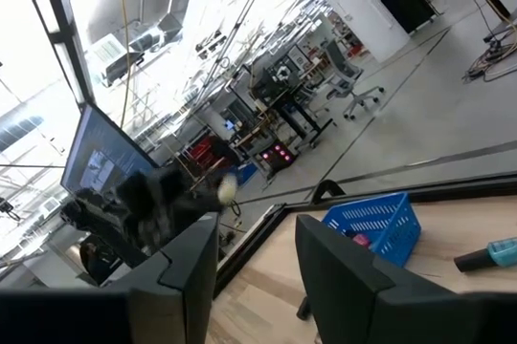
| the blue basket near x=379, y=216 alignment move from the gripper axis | 21.7 centimetres to the right / 17.0 centimetres down |
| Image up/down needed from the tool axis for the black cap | Down |
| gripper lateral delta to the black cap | 24.0 centimetres to the right |
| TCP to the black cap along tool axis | 16.6 centimetres |
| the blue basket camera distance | 46.9 centimetres |
